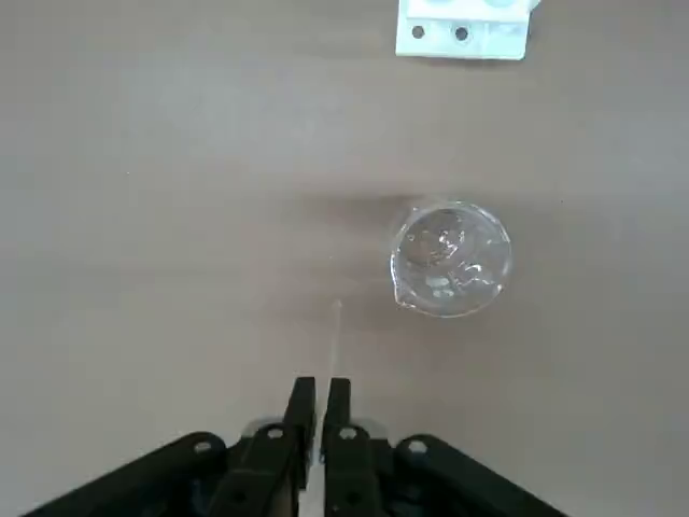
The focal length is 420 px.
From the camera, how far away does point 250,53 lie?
13.19 inches

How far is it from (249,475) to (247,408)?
0.352 metres

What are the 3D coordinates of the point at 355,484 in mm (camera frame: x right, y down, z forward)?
(2, 43, 82)

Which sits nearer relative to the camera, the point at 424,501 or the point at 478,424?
the point at 424,501

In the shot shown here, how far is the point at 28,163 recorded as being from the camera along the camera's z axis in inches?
14.30

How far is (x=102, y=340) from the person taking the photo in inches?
15.83

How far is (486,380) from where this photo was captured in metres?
0.397

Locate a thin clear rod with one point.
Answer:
[334, 336]

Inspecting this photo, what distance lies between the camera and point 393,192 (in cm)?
35.8

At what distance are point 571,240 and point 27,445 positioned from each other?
22.65 inches

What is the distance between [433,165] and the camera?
1.151ft

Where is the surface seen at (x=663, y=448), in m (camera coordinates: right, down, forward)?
(0.311, 0.181, 0.407)

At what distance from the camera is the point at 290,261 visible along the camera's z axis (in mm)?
376

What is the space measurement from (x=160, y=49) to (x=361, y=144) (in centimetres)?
18.0

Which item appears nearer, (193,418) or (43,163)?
(43,163)

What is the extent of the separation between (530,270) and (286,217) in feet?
0.722

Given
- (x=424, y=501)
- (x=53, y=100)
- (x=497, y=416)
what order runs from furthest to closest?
(x=497, y=416) → (x=53, y=100) → (x=424, y=501)

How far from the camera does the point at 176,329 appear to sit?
396 millimetres
